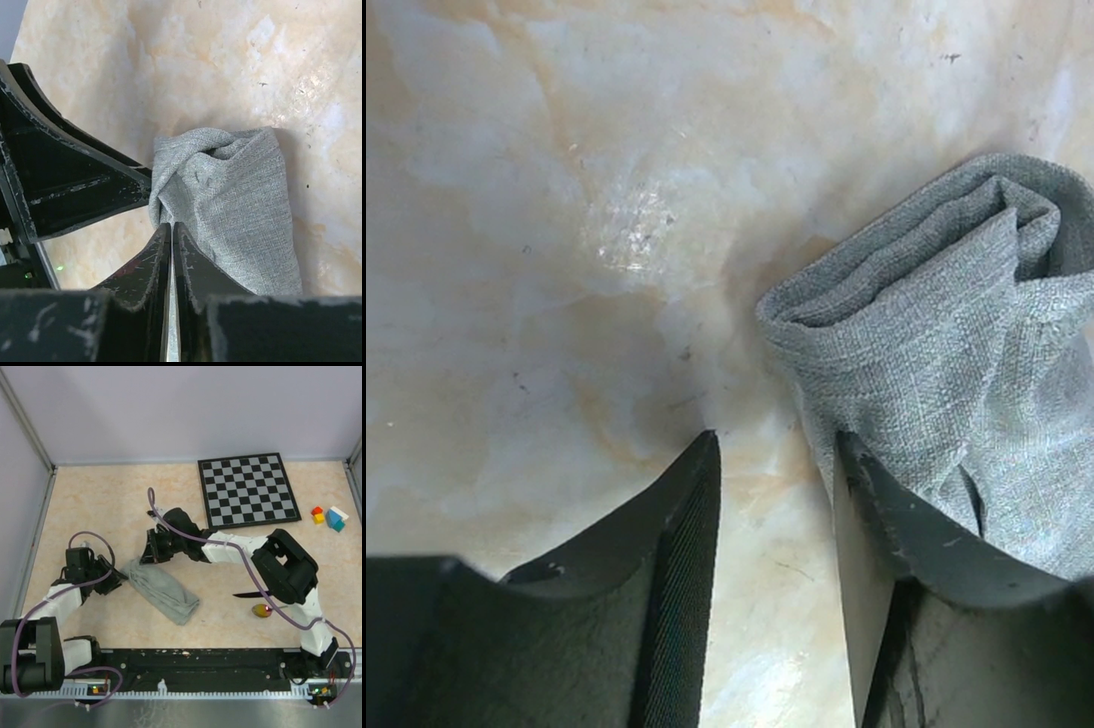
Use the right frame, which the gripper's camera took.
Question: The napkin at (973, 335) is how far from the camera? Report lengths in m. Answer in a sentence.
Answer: The napkin at (973, 335) sits about 0.135 metres away.

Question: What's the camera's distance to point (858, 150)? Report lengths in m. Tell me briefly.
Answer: Close to 0.141 metres.

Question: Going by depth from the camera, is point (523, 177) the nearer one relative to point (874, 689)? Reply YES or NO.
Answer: NO

